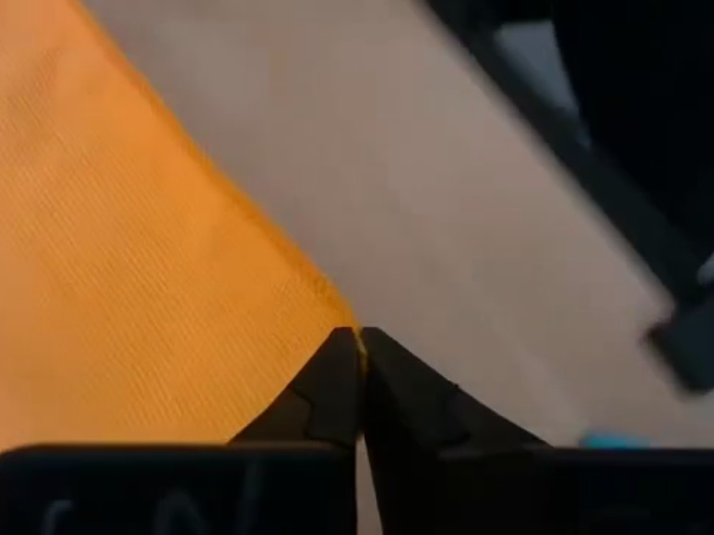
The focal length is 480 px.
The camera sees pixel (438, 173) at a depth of 18.4 cm.
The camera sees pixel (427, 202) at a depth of 17.8 cm.
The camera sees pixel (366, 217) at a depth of 17.2 cm.
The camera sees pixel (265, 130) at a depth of 17.7 cm.
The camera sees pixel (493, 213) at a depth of 18.2 cm.
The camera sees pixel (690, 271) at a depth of 18.6 cm.
